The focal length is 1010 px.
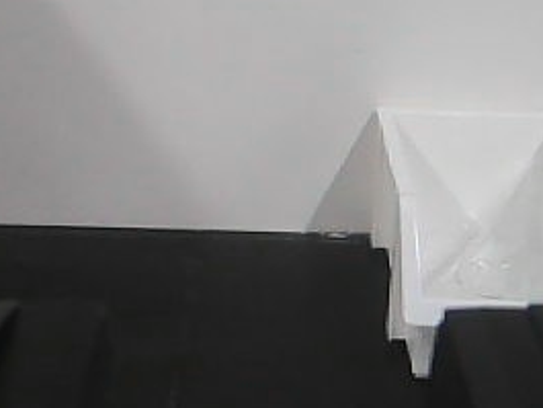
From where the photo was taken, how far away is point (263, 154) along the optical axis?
83.4 cm

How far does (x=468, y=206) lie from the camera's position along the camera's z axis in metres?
0.841

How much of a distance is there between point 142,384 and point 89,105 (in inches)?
10.05

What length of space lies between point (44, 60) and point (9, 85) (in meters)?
0.036

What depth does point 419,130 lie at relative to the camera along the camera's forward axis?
0.819 meters

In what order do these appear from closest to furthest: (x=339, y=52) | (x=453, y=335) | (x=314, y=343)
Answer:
(x=453, y=335) → (x=314, y=343) → (x=339, y=52)

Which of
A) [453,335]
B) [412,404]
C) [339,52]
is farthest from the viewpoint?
[339,52]

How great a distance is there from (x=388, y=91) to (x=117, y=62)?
0.717 feet

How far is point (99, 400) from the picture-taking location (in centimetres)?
10.6

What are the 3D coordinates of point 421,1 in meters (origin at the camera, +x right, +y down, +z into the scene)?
(0.117, -0.158, 0.780)

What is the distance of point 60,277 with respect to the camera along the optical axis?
2.573 ft

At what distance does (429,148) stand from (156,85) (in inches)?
8.95

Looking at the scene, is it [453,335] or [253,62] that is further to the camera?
[253,62]

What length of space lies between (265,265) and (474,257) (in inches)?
6.50

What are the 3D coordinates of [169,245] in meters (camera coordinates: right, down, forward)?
(-0.083, 0.033, 0.833)

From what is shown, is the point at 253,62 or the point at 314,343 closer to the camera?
the point at 314,343

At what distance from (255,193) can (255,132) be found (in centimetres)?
5.5

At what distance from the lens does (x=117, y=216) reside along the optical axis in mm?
857

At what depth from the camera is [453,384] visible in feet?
0.342

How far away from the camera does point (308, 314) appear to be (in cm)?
74.2

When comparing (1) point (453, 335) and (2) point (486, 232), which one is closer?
(1) point (453, 335)

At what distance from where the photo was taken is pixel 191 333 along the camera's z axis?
0.719 meters

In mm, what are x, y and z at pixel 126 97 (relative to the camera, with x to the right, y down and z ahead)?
(-117, -86, 812)
